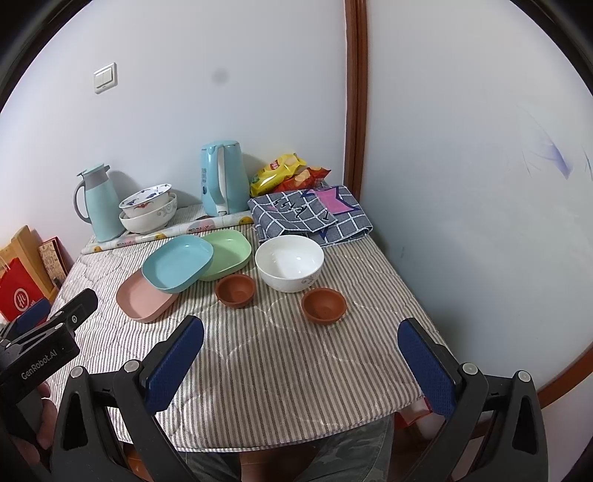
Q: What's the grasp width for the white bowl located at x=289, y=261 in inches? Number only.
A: 4.5
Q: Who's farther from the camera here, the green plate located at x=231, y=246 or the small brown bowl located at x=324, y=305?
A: green plate
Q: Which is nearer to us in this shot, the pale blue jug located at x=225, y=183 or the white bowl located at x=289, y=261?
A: white bowl
